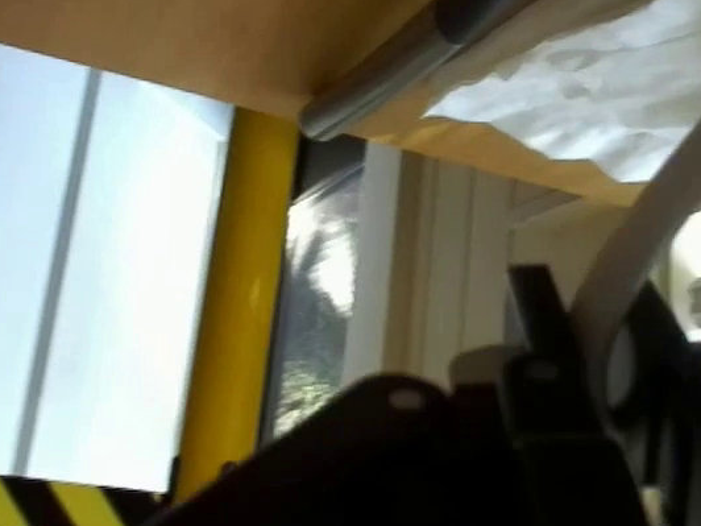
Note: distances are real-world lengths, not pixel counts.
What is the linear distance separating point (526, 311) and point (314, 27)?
286mm

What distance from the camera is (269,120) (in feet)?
2.845

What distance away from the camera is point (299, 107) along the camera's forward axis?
1.645ft

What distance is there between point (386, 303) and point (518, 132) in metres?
0.676

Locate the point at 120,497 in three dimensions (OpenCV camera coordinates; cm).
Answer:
(-19.0, 19.4, 83.3)

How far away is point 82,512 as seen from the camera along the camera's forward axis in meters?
0.840

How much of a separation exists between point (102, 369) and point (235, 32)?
125.0 centimetres

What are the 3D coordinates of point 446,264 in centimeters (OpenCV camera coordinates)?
(10.0, 0.1, 100.3)

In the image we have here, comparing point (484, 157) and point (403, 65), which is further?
point (484, 157)

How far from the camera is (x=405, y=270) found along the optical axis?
3.575 ft

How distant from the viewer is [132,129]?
66.03 inches

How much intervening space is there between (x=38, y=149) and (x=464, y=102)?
3.842 feet

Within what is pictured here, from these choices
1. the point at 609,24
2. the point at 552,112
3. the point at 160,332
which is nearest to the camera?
the point at 609,24

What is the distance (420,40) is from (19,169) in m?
1.195

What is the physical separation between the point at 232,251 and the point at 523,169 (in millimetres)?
370

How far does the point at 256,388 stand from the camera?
0.816 meters

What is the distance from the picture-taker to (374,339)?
3.696 feet

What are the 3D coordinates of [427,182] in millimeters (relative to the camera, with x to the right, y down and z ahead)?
(87, -91, 1075)

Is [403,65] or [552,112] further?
[552,112]

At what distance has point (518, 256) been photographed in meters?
0.864

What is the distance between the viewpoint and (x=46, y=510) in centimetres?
85.1

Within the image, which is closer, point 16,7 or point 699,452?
point 699,452

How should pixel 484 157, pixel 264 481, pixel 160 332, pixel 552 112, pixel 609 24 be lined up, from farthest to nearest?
pixel 160 332 → pixel 484 157 → pixel 552 112 → pixel 609 24 → pixel 264 481
